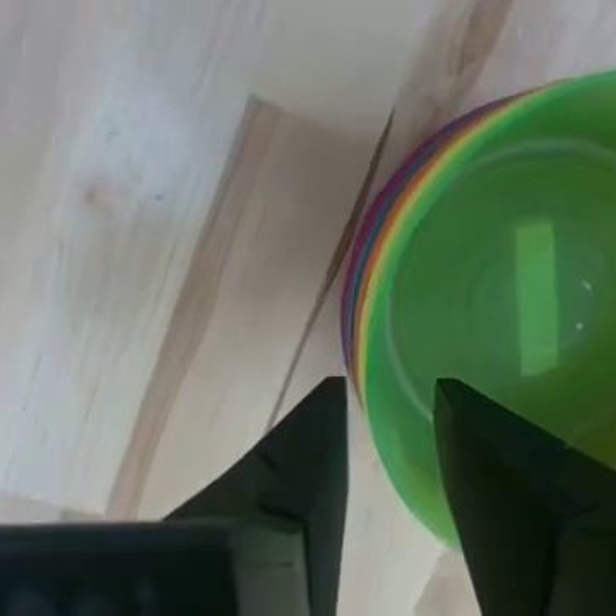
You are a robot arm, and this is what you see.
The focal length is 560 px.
how much to move the arm left or right and up or down so it lines up with the green bowl at (x=611, y=291)
Tell me briefly.
=> You'd go 2.7in right and 0.0in up.
How far does the hand have to reach forward to get level with the green bowl at (x=611, y=291)? Tell me briefly.
=> About 2.6in.
